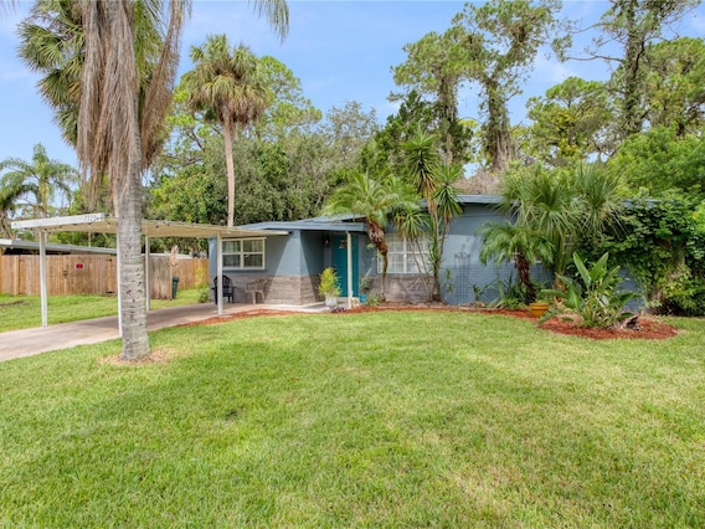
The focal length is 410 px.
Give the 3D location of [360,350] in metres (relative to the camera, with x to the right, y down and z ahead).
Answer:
(0.13, 1.37, 6.49)

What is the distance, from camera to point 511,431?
3594 millimetres

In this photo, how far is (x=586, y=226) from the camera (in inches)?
390

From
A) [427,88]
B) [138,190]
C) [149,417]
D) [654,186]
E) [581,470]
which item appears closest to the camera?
[581,470]

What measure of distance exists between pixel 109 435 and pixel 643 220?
437 inches

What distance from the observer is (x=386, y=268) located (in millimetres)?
12034

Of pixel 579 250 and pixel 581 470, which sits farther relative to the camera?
pixel 579 250

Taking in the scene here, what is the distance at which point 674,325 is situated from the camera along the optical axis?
8.09m

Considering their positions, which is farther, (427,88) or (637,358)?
(427,88)

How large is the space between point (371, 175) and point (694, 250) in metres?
11.1

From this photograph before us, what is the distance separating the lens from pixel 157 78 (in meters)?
6.44

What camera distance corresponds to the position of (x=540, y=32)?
2102 centimetres

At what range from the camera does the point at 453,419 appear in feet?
12.7

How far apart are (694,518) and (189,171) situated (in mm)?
24963

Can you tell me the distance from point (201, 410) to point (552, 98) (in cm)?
2754

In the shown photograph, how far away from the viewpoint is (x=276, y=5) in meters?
5.52

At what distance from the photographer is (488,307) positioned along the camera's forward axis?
36.1ft

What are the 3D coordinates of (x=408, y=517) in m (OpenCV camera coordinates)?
(0.34, 1.54, 2.50)

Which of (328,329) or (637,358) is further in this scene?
(328,329)

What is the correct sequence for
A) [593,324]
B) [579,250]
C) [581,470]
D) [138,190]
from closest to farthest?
[581,470]
[138,190]
[593,324]
[579,250]

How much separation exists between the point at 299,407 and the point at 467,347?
11.2ft

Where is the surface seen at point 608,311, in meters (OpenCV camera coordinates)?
(4.76, 0.87, 7.60)

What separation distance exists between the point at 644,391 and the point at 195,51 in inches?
748
